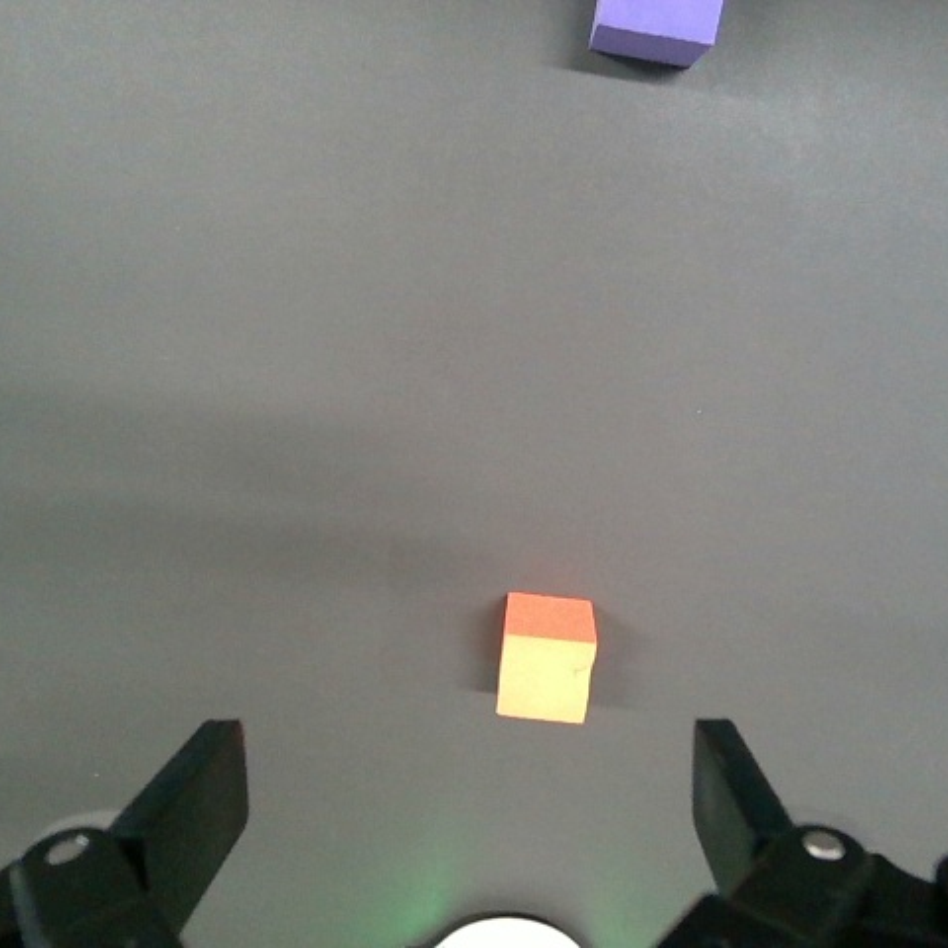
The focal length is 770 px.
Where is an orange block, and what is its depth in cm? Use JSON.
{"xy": [550, 631], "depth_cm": 50.6}
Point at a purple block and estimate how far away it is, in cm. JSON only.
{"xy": [660, 30], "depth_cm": 38.9}
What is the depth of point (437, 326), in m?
0.496
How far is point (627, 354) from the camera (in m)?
0.497
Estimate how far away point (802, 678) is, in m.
0.566
